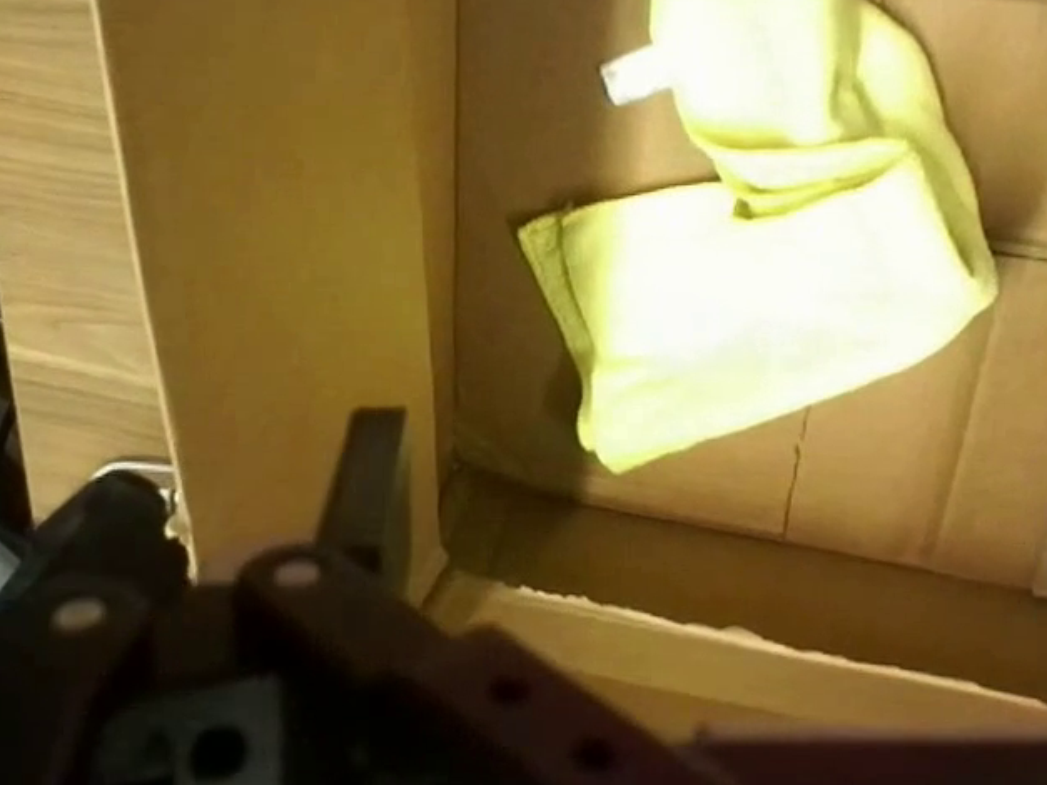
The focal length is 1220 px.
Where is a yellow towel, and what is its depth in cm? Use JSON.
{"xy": [758, 289], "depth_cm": 52.6}
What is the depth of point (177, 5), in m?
0.295
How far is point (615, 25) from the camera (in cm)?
51.1
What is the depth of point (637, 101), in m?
0.522
